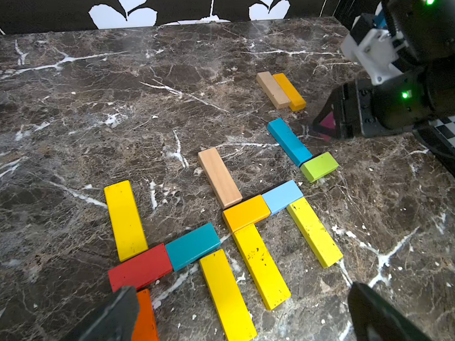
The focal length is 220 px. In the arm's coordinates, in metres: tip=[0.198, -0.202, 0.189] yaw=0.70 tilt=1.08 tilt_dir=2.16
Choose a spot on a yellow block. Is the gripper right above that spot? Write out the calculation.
Yellow block: pixel (235, 319)
Going straight down, the gripper lands at: (208, 315)
Gap right in the image ≈ 0.027 m
Gap up in the image ≈ -0.003 m
Image right, in the arm's axes = (cos(yaw), sin(yaw)) = (cos(0.70), sin(0.70)) = (0.765, 0.644)
Image up, in the arm's axes = (-sin(yaw), cos(yaw)) = (-0.644, 0.765)
Move = gap right × image right + gap up × image up = 0.027 × (0.765, 0.644) + (-0.003) × (-0.644, 0.765) = (0.023, 0.015) m
Goal = tip + move = (0.198, -0.202) + (0.023, 0.015) = (0.221, -0.187) m
Distance to move = √(0.023² + 0.015²) = 0.027 m
Lined up (within 0.02 m)? 0.027 ≥ 0.02, so no
